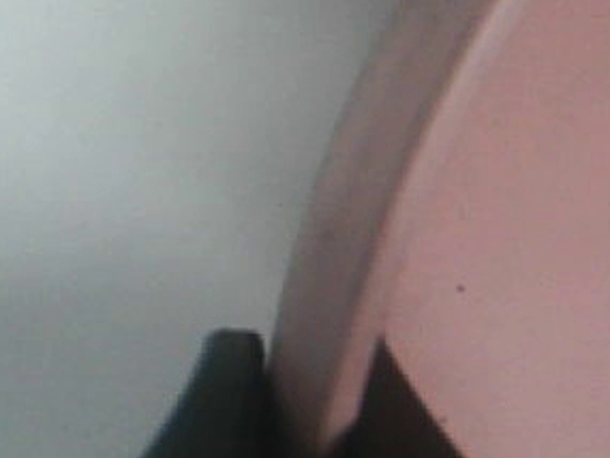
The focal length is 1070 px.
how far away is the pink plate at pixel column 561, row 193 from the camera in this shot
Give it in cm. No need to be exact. Around 14 cm.
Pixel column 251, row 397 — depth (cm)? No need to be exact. Looks like 10 cm.
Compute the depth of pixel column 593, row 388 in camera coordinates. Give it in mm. I'd say 158 mm.
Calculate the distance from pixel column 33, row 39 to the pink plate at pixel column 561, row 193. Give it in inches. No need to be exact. roughly 4 in
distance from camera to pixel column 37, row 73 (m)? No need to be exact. I'd say 0.20 m.
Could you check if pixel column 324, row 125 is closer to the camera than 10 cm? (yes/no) No.
